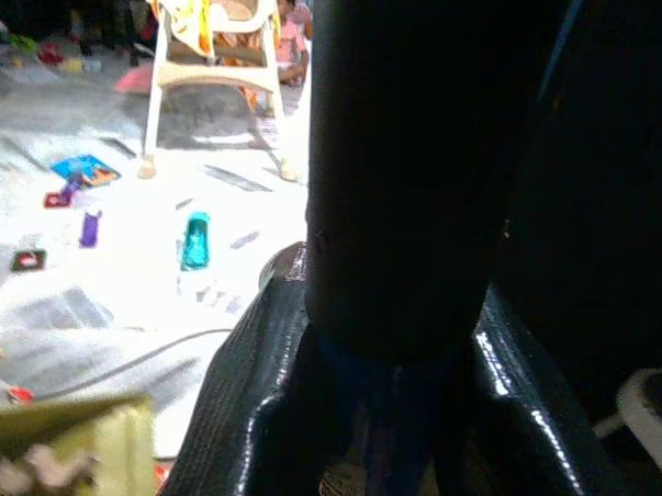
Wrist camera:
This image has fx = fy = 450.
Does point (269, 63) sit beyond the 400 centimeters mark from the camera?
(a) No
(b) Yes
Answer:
(a)
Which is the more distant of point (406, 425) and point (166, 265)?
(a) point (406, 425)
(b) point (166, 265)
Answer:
(b)
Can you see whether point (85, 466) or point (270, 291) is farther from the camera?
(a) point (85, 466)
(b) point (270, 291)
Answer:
(a)
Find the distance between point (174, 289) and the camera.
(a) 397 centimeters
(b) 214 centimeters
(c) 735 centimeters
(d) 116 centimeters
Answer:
(d)
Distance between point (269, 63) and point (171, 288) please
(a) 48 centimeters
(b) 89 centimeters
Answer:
(b)
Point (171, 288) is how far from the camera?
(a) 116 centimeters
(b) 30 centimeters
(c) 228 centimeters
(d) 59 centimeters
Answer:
(a)
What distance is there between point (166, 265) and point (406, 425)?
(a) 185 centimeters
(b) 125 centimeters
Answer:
(b)
